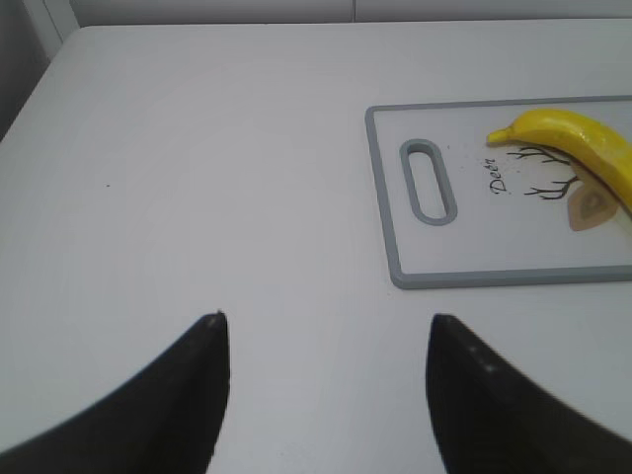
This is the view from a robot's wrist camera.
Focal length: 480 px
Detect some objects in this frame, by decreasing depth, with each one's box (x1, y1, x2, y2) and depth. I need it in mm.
1. yellow banana: [487, 109, 632, 210], 435 mm
2. white cutting board: [366, 97, 632, 288], 411 mm

